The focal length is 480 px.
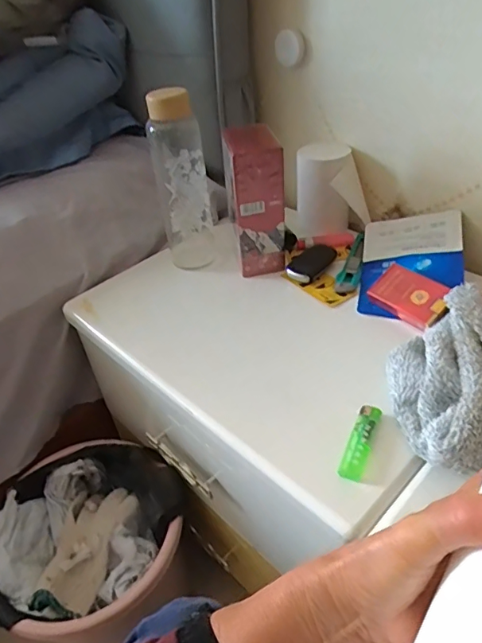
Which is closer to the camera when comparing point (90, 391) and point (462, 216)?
point (462, 216)

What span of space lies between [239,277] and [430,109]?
323 mm

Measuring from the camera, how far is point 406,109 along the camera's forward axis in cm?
62.8

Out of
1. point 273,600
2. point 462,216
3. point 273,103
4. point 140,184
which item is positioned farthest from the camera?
point 273,103

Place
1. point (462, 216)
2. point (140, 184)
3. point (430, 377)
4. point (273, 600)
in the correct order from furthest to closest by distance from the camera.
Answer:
point (140, 184) > point (462, 216) > point (430, 377) > point (273, 600)

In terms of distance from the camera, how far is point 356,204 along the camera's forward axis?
2.288 feet

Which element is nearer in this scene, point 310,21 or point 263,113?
point 310,21

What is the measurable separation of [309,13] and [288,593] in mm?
683

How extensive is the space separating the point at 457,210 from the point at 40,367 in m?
0.602

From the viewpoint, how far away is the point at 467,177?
59.4 cm

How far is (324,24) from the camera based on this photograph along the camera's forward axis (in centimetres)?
63.5

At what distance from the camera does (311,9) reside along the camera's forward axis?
636mm

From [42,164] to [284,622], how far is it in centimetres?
75.4

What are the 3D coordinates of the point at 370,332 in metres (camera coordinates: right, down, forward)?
(0.155, 0.013, 0.575)

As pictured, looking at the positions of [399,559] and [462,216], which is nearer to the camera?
[399,559]

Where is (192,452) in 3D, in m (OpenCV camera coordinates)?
(-0.061, 0.163, 0.600)

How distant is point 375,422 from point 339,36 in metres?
0.502

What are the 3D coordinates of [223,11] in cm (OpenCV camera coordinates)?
(-2.4, -43.4, 67.4)

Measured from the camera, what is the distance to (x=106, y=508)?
0.670 meters

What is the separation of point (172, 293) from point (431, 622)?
1.681ft

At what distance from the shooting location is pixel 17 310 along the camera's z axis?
61.9 centimetres

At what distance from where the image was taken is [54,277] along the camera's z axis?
2.117 feet

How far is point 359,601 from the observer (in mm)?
235
